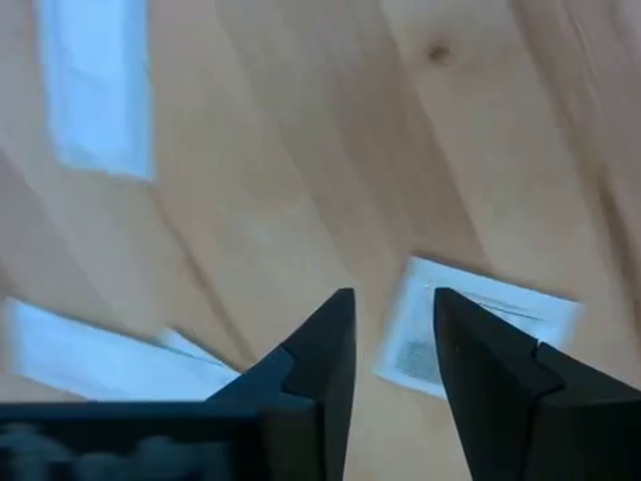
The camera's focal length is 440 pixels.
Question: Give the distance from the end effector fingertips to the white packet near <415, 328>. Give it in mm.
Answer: 43mm

